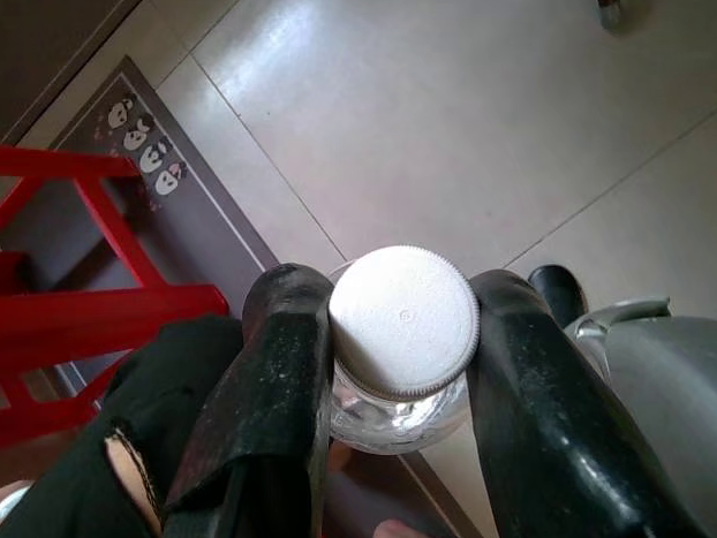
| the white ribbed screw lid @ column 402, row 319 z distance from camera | 8.1 cm |
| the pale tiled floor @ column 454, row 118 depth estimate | 65.2 cm |
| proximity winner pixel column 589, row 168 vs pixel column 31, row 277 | pixel column 589, row 168 |
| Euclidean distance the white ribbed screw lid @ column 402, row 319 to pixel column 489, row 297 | 1.6 cm |
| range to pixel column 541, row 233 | 62.5 cm |
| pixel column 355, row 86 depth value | 69.0 cm |
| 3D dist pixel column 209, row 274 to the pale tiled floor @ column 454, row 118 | 45.3 cm |
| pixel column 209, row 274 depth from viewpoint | 77.0 cm |
